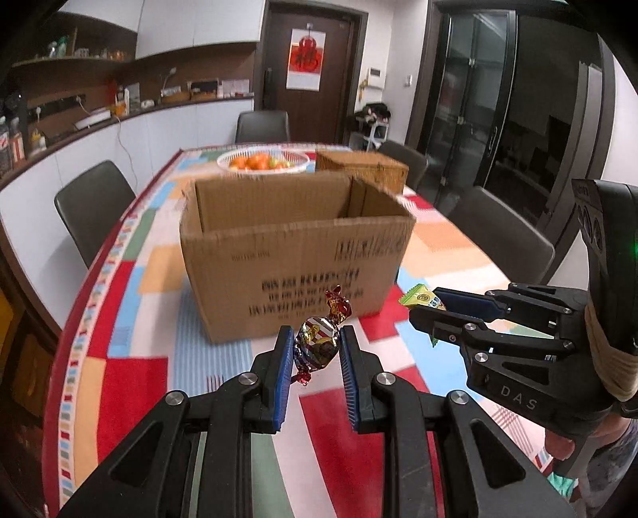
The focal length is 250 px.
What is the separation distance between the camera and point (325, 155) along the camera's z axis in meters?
0.612

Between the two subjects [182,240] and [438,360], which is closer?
[182,240]

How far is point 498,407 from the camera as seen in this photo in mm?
219

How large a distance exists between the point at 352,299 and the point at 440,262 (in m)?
0.266

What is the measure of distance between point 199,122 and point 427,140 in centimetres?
182.1

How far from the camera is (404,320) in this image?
32.7 centimetres

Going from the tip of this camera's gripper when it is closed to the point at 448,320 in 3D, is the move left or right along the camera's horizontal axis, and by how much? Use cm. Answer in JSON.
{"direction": "right", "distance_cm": 8.5}

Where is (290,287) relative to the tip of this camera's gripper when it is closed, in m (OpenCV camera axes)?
(-0.025, -0.019, 0.108)

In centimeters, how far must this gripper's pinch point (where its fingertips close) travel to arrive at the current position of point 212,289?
12.3

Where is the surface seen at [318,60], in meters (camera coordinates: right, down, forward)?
(0.023, -2.023, 1.710)

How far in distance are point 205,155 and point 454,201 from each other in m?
1.618

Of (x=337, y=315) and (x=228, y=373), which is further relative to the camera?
(x=228, y=373)

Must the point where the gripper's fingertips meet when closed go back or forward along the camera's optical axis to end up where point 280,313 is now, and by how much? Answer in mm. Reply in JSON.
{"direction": "forward", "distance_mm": 129}

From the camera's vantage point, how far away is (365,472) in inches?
6.82

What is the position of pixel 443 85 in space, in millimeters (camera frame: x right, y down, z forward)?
(977, -1425, 1286)

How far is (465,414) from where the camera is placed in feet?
0.178

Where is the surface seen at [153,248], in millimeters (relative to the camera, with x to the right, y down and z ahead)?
(-304, -43, 387)

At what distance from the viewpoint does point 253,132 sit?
1.452 meters

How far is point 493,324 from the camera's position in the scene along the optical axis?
1.088 ft

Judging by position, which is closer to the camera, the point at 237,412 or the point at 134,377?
the point at 237,412

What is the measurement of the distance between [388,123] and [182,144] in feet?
5.965

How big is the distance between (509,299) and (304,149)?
3.556ft

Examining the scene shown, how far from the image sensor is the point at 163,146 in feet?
4.908

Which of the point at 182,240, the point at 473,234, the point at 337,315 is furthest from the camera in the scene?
the point at 473,234

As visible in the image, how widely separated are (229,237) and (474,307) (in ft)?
0.625

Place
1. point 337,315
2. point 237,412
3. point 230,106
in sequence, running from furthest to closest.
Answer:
point 230,106 → point 337,315 → point 237,412

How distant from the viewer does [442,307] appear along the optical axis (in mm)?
160
